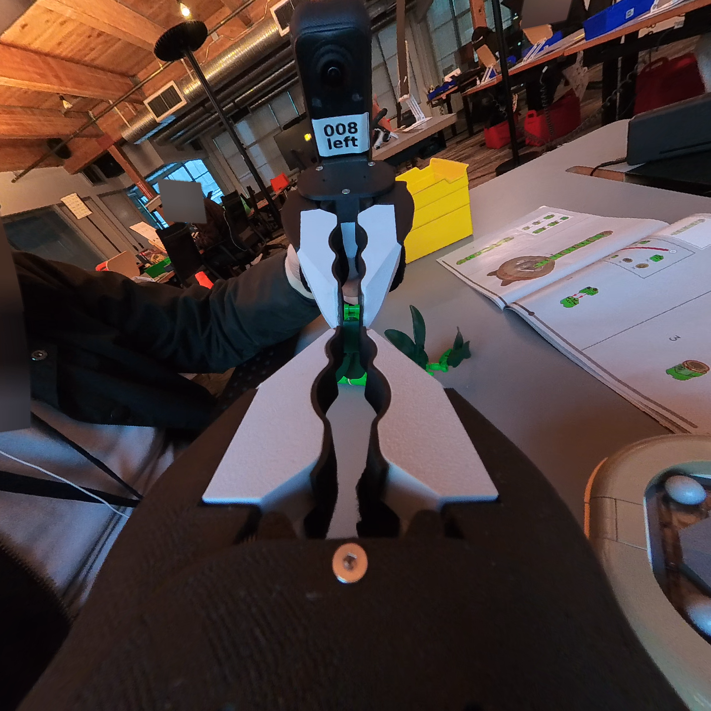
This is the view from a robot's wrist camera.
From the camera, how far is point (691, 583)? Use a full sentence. Seen from the camera, point (691, 583) lies at a depth of 9.6 cm.
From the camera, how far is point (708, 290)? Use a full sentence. Seen from the camera, point (708, 290) lies at a depth of 22.3 cm.
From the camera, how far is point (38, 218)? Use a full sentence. Seen from the camera, point (38, 218) lies at a depth of 492.9 cm.
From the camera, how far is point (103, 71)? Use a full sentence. Seen from the camera, point (103, 71) lies at a depth of 450.3 cm.
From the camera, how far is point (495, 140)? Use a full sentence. Seen from the camera, point (495, 140) lies at a depth of 371.0 cm.
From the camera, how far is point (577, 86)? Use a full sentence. Seen from the camera, point (577, 86) lies at a depth of 289.4 cm.
